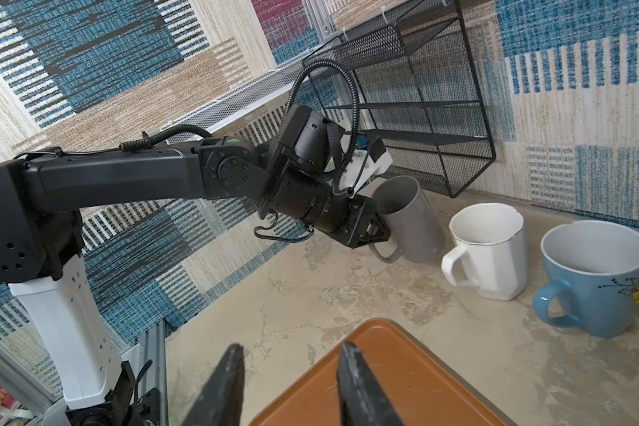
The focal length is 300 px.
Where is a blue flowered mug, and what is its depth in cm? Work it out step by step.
Pixel: (597, 256)
Endpoints: (586, 331), (601, 221)
Apparent span = √((601 − 586)² + (331 − 221)²) = 111 px
True span ≈ 11.7 cm
Depth = focal length × true span ÷ apparent span = 300 × 11.7 ÷ 111 = 31.6 cm
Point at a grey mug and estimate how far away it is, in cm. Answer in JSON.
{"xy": [411, 216], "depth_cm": 42.7}
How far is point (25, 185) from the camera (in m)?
0.305
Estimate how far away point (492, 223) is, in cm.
42.5
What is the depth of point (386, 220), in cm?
44.3
